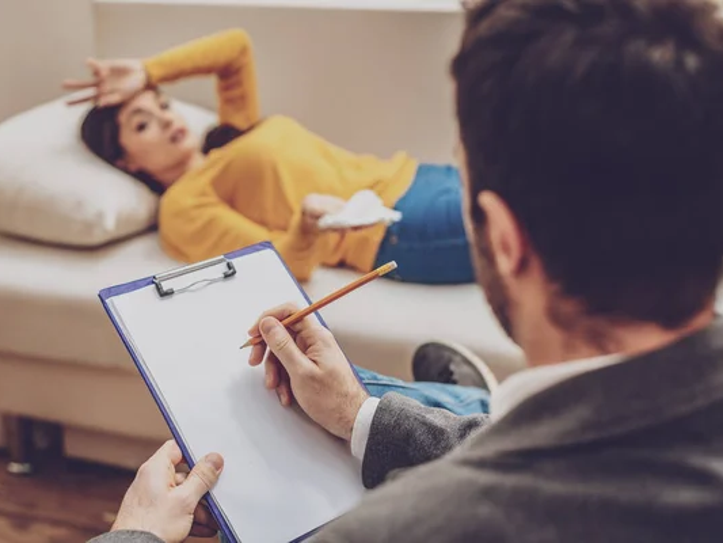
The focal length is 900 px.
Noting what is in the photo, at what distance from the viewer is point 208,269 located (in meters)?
1.08

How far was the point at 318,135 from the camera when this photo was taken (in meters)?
2.09

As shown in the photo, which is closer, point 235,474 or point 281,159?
point 235,474

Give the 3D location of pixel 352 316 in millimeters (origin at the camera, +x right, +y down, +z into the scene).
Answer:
(-16, 79, 1562)

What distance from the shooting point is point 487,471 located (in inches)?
22.4

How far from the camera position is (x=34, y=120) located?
1880mm

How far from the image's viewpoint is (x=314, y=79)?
6.75 ft

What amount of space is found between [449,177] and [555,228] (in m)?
1.29

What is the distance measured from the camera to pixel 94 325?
5.23 feet

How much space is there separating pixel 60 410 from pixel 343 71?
0.95m

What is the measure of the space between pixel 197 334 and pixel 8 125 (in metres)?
1.06

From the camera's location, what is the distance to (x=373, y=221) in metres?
1.48

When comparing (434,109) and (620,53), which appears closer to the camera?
(620,53)

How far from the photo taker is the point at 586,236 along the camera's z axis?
57 cm

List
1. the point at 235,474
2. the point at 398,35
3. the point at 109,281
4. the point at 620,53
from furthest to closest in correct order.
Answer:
the point at 398,35
the point at 109,281
the point at 235,474
the point at 620,53

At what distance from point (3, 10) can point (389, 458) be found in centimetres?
165

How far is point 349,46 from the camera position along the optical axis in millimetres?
2012

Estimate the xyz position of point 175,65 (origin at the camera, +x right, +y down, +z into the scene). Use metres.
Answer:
(-0.39, -0.43, 1.87)

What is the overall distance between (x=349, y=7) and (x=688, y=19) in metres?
1.50

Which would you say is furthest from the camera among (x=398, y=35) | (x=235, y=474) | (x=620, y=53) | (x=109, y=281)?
(x=398, y=35)

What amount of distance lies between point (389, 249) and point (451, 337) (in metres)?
0.26

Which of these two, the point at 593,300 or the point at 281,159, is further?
the point at 281,159

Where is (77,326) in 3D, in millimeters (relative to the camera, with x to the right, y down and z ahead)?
(-506, 98, 1603)
